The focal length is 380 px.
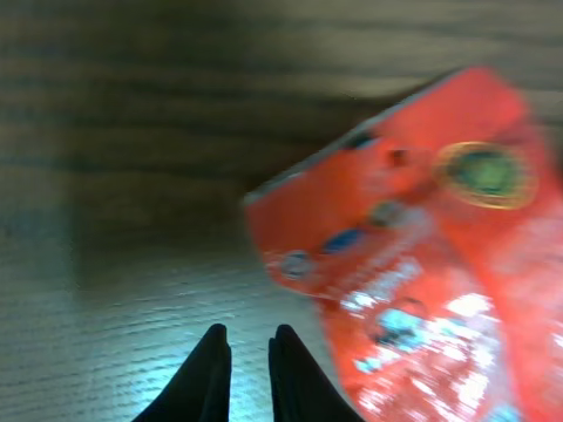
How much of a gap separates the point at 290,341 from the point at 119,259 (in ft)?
0.23

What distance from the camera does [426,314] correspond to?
0.390ft

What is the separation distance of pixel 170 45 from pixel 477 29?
0.391 ft

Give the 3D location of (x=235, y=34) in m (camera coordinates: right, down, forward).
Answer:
(-0.016, -0.060, 0.129)

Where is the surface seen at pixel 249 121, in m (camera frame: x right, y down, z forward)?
(-0.011, -0.031, 0.132)

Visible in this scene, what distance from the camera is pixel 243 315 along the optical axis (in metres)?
0.14

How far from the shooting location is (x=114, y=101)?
119 mm

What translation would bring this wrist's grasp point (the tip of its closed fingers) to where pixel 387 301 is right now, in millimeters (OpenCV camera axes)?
(41, -6, 23)

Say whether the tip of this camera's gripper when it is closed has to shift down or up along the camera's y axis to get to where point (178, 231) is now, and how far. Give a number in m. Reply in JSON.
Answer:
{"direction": "up", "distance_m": 0.027}

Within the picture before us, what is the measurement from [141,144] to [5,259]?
0.185 feet

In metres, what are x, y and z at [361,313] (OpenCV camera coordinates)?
(0.024, 0.031, 0.118)

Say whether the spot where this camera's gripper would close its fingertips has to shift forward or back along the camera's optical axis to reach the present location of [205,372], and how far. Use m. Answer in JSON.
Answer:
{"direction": "back", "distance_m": 0.024}

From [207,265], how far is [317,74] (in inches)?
3.09

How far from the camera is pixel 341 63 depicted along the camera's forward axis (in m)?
0.14

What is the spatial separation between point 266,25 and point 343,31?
28 millimetres

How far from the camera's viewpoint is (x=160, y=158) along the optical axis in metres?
0.12

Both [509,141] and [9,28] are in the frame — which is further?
[509,141]

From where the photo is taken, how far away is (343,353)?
0.12 m

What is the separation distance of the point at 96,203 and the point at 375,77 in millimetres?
109

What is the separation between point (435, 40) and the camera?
151mm

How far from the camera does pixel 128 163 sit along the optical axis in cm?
12.1

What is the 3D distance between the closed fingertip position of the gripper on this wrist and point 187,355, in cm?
4.6

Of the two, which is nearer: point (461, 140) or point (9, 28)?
point (9, 28)

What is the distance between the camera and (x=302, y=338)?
0.14 metres
